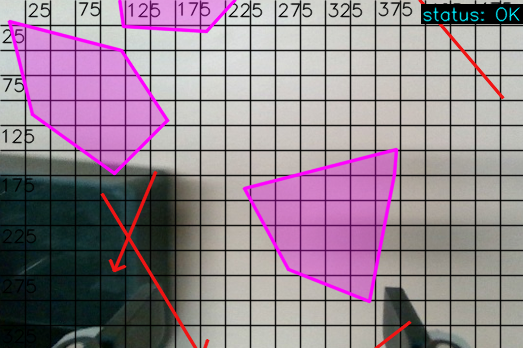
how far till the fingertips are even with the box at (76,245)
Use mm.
249 mm
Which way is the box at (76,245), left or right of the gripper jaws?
left
